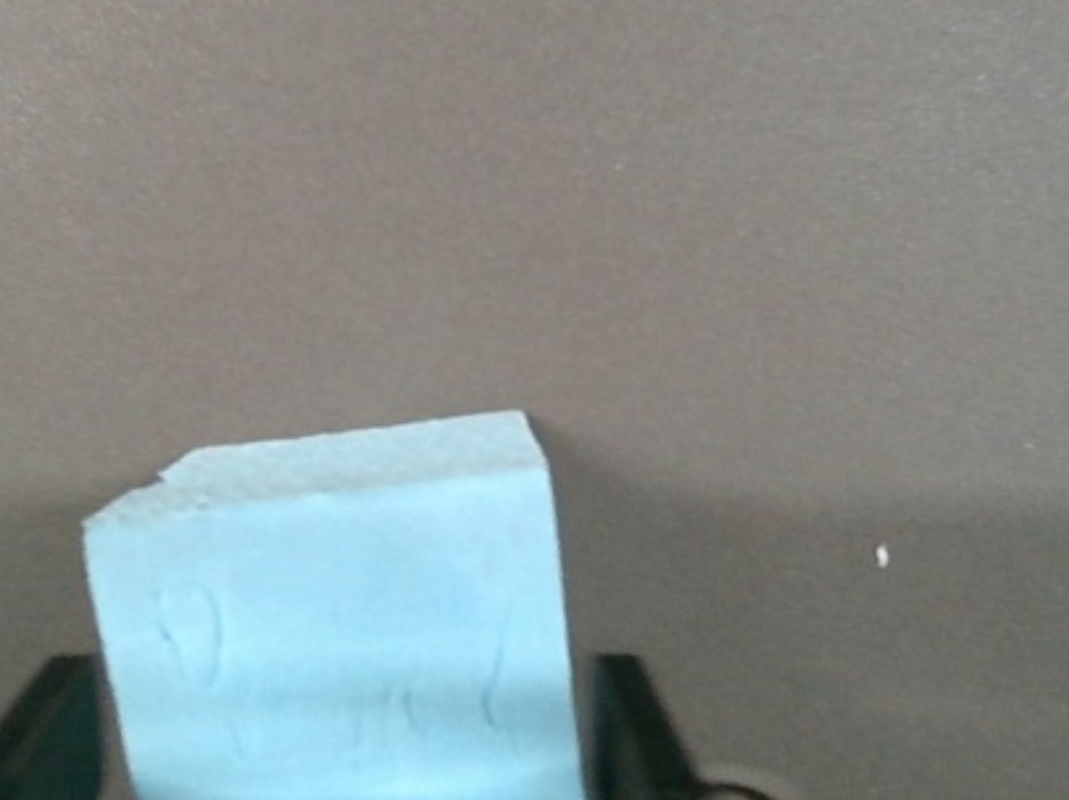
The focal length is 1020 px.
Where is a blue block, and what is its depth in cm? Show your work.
Pixel: (335, 611)
Edges: (124, 738), (568, 683)
Size in the image = √((568 − 124)² + (738 − 683)²) = 447 px
True size ≈ 5.9 cm
Depth = focal length × true size / size in the image = 1020 × 5.9 / 447 = 13.5 cm
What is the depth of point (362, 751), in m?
0.133
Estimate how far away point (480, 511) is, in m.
0.130
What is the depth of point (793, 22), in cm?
17.2
